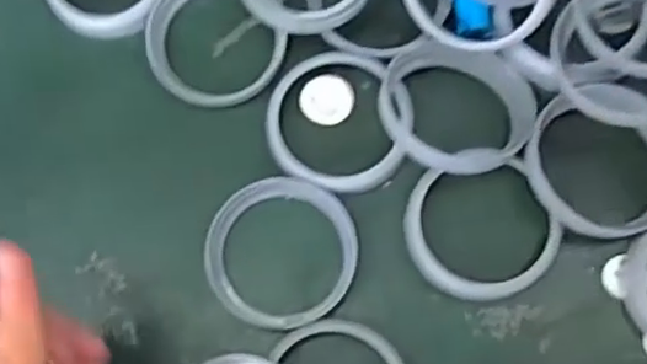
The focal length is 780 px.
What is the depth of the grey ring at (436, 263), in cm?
29.7
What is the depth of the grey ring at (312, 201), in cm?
30.6
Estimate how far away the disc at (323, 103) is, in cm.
32.1
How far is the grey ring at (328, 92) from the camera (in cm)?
30.6
